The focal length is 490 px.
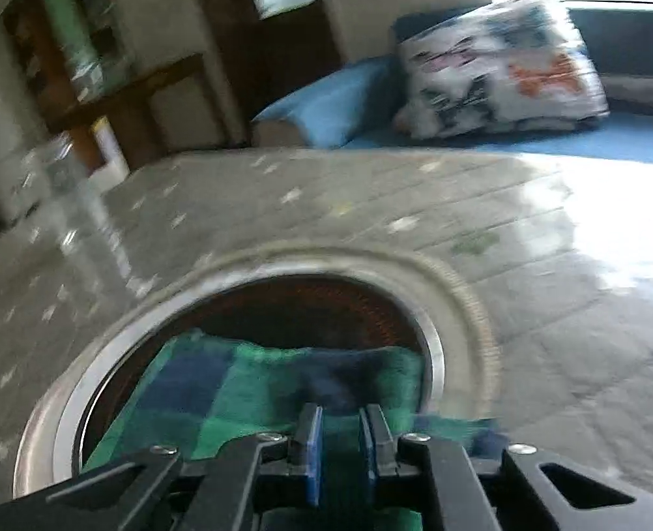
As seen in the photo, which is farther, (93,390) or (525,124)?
(525,124)

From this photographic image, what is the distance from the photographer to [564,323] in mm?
244

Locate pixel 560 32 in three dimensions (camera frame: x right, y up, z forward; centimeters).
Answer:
(74.6, 76.9, 130.5)

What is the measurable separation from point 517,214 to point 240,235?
254 millimetres

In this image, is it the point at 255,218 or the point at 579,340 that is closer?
the point at 579,340

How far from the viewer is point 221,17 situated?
2577 millimetres

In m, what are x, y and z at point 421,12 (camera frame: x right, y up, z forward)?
(0.388, 1.060, 1.799)

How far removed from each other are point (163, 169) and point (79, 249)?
0.825ft

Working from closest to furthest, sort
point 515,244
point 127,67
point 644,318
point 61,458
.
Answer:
point 644,318 < point 61,458 < point 515,244 < point 127,67

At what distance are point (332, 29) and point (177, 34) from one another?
1092 millimetres

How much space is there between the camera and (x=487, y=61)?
1375mm

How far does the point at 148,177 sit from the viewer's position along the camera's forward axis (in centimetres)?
77.4

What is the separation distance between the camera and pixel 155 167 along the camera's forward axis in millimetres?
813

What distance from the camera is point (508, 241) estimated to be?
327mm

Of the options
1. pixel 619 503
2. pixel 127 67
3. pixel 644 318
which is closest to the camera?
pixel 619 503

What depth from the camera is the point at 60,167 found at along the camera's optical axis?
0.554 m

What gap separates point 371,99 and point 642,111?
3.264 ft

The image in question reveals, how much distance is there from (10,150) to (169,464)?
5.010m

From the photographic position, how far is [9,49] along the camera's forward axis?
3842mm

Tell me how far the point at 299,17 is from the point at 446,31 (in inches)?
46.11

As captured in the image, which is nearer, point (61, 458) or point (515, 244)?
point (61, 458)

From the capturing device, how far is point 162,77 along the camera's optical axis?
2.546 meters

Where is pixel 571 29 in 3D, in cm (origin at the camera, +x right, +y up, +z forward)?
(81.8, 81.7, 134.8)
